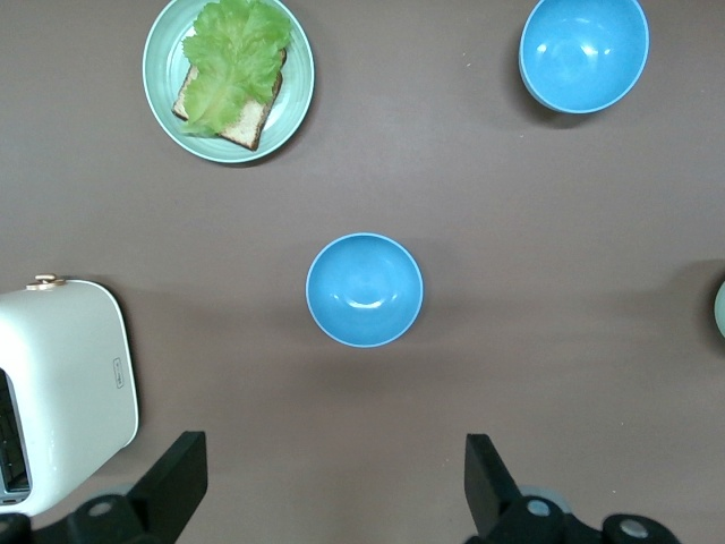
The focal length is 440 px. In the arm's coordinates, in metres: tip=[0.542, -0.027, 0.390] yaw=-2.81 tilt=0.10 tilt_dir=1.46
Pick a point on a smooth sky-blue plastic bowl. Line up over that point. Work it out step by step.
Smooth sky-blue plastic bowl: at (364, 280)
Going straight down, the gripper lands at: (371, 272)
Gap right in the picture: about -0.009 m
Gap up in the picture: about -0.010 m
Picture right, in the arm's axes = (cos(yaw), sin(yaw)) = (cos(-2.81), sin(-2.81)) = (-0.946, -0.326)
Picture up, in the arm's axes = (-sin(yaw), cos(yaw)) = (0.326, -0.946)
Move = gap right * picture right + gap up * picture up = -0.009 * (-0.946, -0.326) + (-0.010) * (0.326, -0.946) = (0.005, 0.012) m
Goal = tip + move = (0.542, -0.027) + (0.005, 0.012) = (0.547, -0.015) m
Distance to move = sqrt(0.005^2 + 0.012^2) = 0.013 m
Lined up already (within 0.02 m)? 0.013 < 0.02, so yes
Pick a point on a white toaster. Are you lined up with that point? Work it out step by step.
White toaster: at (69, 405)
Going straight down, the gripper lands at: (371, 272)
Gap right in the picture: about -0.317 m
Gap up in the picture: about -0.116 m
Picture right, in the arm's axes = (cos(yaw), sin(yaw)) = (cos(-2.81), sin(-2.81)) = (-0.946, -0.326)
Picture up, in the arm's axes = (-sin(yaw), cos(yaw)) = (0.326, -0.946)
Move = gap right * picture right + gap up * picture up = -0.317 * (-0.946, -0.326) + (-0.116) * (0.326, -0.946) = (0.262, 0.213) m
Goal = tip + move = (0.542, -0.027) + (0.262, 0.213) = (0.804, 0.186) m
Distance to move = sqrt(0.262^2 + 0.213^2) = 0.338 m
Lined up (within 0.02 m)? 0.338 >= 0.02, so no
